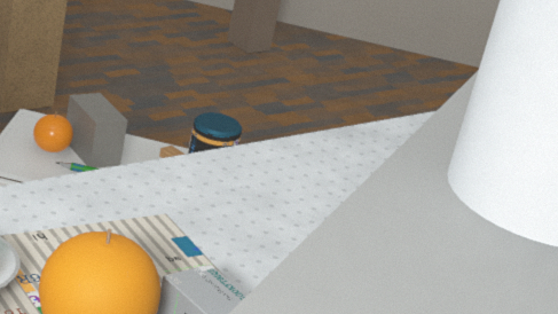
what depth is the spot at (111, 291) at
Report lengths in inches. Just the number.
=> 31.1
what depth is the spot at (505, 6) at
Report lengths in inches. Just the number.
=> 17.7
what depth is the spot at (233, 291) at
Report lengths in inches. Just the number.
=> 33.8
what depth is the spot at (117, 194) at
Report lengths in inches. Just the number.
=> 40.5
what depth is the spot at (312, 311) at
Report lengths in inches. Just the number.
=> 15.0
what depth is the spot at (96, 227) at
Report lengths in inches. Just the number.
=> 38.3
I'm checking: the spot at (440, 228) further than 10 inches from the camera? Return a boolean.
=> true
